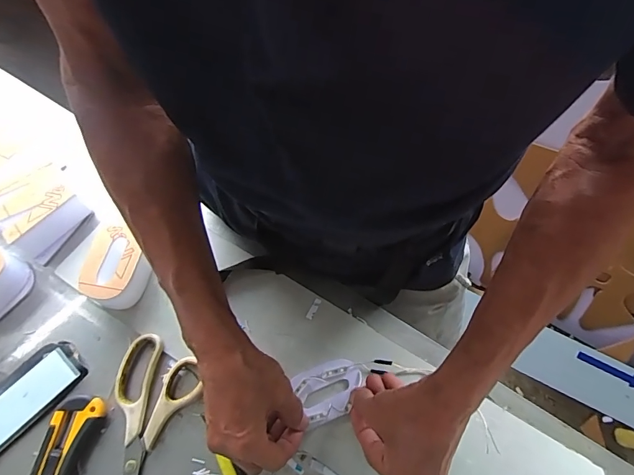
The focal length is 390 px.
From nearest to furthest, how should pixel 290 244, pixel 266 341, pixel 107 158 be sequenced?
pixel 107 158 → pixel 290 244 → pixel 266 341

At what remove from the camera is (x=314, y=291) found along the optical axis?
0.453 meters

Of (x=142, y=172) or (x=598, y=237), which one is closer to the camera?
(x=598, y=237)

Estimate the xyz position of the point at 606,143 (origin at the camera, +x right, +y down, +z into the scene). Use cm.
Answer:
(21.1, -6.9, 27.6)

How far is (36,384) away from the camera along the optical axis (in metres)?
0.407

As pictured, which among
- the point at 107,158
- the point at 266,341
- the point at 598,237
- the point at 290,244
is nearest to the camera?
the point at 598,237

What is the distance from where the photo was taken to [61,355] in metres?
0.419

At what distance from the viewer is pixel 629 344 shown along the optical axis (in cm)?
109.2

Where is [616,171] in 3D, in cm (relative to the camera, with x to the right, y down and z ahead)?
(21.3, -4.7, 26.9)

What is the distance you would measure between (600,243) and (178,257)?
318 millimetres

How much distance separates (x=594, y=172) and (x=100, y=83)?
370mm

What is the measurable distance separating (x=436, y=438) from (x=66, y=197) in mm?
456

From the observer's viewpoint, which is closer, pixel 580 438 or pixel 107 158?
pixel 107 158

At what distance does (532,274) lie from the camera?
290 mm

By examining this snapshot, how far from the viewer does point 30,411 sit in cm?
40.0

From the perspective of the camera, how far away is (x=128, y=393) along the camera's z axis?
416 millimetres

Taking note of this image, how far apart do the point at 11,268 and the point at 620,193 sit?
1.924 feet

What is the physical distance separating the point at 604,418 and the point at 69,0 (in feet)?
4.798

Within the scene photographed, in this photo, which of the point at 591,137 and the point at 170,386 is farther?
the point at 170,386

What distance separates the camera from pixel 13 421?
0.395 metres

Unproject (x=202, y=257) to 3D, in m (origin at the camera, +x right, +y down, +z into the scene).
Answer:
(-0.096, 0.016, 0.334)

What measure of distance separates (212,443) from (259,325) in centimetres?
13.0

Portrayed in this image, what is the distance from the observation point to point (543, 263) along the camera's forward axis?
28.8cm
